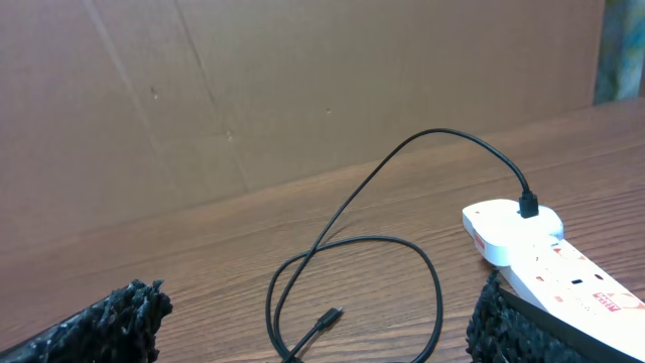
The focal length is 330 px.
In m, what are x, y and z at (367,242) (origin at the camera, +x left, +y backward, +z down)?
(-0.060, -0.414, 0.079)

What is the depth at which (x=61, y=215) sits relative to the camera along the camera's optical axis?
67.7 cm

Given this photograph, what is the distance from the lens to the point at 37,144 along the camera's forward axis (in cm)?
61.5

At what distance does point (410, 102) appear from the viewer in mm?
590

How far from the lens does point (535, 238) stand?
0.28 m

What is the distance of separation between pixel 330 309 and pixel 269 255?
0.14 meters

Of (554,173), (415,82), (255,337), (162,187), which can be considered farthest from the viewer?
(162,187)

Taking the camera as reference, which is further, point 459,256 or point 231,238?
point 231,238

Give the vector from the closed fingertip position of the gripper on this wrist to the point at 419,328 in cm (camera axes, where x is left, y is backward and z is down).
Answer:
(-8.9, -19.3, 9.6)

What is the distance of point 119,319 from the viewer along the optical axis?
7.6cm

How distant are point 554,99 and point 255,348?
64.4cm

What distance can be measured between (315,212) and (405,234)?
0.513 ft

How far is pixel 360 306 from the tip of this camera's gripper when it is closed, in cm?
25.3

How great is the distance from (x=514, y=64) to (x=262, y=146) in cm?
47.2

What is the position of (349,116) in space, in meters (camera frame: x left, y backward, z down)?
(-0.054, -0.599, -0.116)

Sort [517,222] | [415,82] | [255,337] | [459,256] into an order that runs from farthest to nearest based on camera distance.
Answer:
[415,82] → [459,256] → [255,337] → [517,222]

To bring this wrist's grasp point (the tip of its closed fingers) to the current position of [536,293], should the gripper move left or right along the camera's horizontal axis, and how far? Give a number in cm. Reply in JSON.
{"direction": "right", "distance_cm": 17.4}

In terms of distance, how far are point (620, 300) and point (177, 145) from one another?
0.64m

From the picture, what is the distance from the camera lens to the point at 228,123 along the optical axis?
1.979 ft

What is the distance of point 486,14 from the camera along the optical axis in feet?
1.75

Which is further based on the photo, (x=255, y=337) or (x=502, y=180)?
(x=502, y=180)

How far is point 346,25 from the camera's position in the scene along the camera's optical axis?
0.54 meters

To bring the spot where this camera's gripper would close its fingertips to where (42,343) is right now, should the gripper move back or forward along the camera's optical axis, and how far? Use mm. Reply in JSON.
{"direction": "back", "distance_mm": 34}

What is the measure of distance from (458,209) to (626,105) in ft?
1.35

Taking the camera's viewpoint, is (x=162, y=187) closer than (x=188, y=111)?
No

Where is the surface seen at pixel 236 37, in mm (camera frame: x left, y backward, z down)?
(139, -545, -238)

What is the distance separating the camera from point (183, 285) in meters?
0.43
